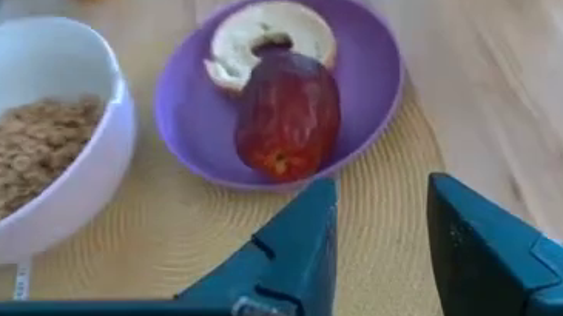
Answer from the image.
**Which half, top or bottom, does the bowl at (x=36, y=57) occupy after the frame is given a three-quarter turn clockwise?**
bottom

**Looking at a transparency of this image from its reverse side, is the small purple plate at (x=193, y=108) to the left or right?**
right

